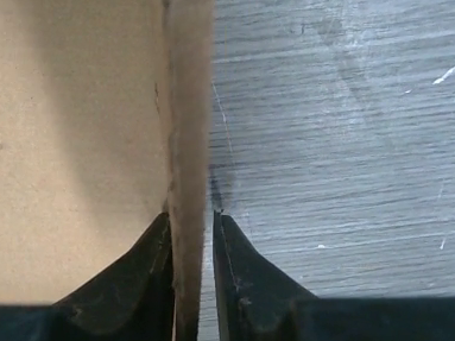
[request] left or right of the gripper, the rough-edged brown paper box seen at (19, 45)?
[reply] left
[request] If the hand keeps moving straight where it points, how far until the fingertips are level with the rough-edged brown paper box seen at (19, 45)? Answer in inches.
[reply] 0.8 inches
